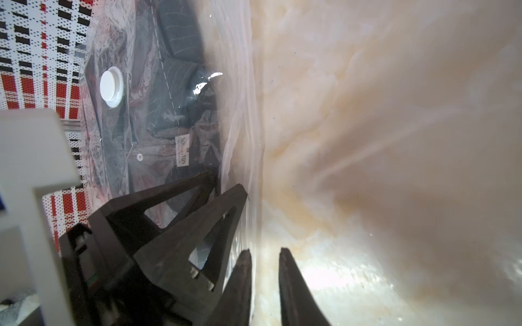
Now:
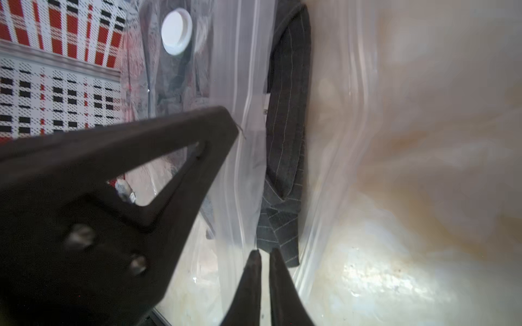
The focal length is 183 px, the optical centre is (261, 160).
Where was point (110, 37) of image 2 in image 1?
[69, 91]
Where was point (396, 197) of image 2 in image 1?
[286, 196]
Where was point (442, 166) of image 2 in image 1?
[305, 165]
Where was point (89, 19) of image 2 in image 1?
[45, 79]
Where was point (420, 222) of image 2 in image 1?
[302, 213]
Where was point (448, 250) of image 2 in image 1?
[321, 231]
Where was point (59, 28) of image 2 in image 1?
[14, 91]
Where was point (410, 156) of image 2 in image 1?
[287, 161]
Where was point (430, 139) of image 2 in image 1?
[295, 146]
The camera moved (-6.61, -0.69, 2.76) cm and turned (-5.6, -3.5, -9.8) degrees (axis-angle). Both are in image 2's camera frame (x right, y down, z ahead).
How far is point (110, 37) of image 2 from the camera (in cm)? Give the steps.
In image 1: (69, 91)
Lens distortion: small, but non-square pixels can throw off triangulation
Depth by eye ≈ 60.5 cm
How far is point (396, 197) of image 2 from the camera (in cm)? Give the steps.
In image 1: (286, 196)
Lens distortion: small
Corrected for the turn = (286, 196) rotated by (5.6, 3.5, 9.8) degrees = (292, 183)
Shift in x = 292 − 396 = -104 px
Pixels from centre = 292 − 261 = 31 px
Depth = (focal length × move right − pixels from centre × move ahead) / shift = (183 × (-6.61) − 31 × 2.76) / (-104) = (-1209.63 − 85.56) / (-104) = -1295.19 / (-104) = 12.5 cm
